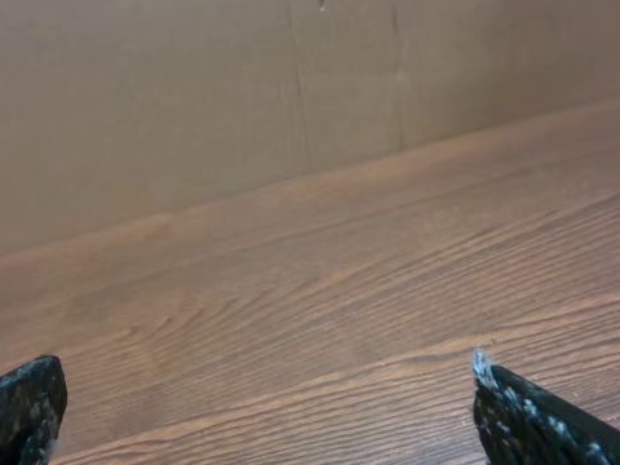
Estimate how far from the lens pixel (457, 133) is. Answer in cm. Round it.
68 centimeters

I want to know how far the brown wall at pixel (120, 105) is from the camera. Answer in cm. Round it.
53 centimeters

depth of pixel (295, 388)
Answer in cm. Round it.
30 centimeters

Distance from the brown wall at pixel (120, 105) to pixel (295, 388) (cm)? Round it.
43 centimeters

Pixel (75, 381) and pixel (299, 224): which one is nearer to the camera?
pixel (75, 381)

